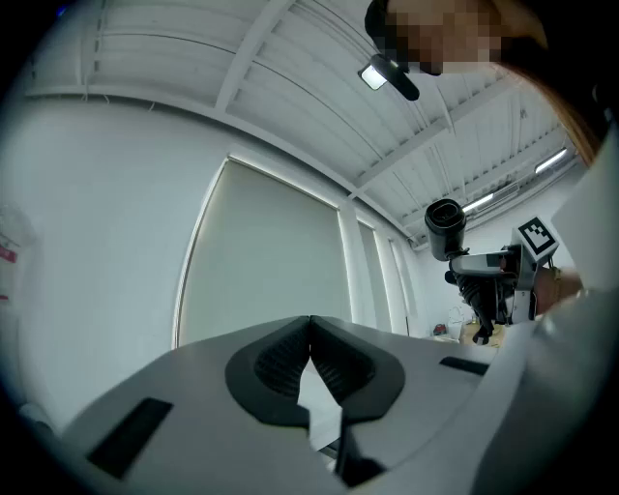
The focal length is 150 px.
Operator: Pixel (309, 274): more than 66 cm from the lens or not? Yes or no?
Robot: Yes
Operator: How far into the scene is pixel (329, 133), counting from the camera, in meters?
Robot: 1.493 m
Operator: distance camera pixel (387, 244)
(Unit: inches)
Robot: 105.4 in
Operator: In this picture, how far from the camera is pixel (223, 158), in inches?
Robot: 45.6 in
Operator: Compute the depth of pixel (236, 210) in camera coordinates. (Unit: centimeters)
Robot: 120.8 cm
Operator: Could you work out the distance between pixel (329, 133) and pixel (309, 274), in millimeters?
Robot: 1655 mm
